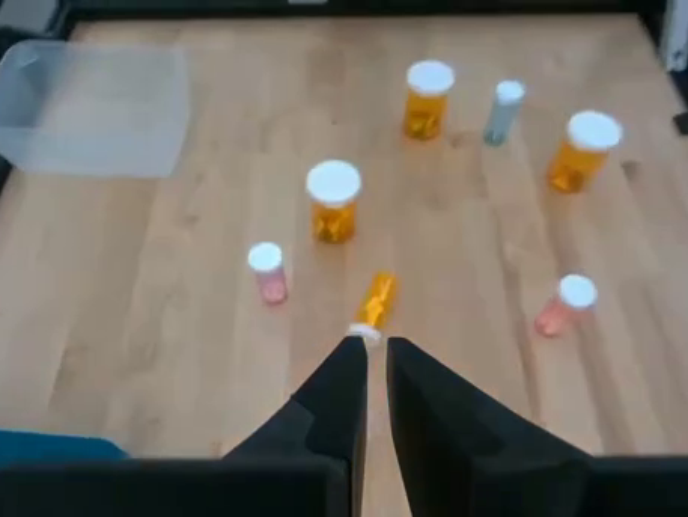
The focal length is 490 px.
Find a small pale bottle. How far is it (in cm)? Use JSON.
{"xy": [508, 95], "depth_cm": 45.7}
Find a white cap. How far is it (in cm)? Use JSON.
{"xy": [428, 74], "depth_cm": 46.5}
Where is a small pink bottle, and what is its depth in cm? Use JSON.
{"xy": [575, 296], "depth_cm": 35.1}
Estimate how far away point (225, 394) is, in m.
0.380
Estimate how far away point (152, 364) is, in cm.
39.3
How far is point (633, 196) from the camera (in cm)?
47.1
